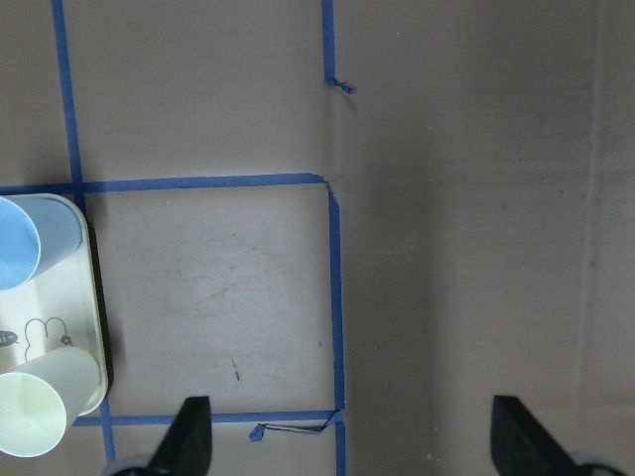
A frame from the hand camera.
Question: is the cup at 47,416 more right than the gripper fingers
Answer: no

Question: Along the gripper's pointing direction, how far is the fingertip plane from the cup at 47,416? Report lengths in m. Roughly is fine.
Answer: 0.25 m

